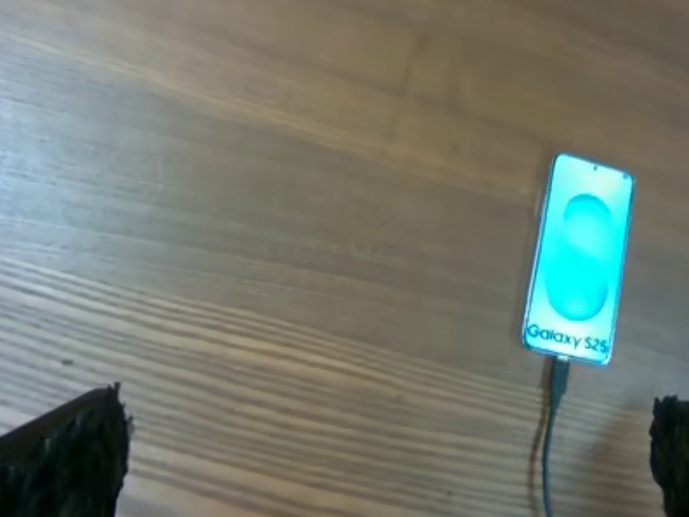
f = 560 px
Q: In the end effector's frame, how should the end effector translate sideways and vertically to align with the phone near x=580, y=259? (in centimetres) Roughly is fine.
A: right: 13, then down: 13
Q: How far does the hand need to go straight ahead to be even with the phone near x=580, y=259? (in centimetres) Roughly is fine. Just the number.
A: 29
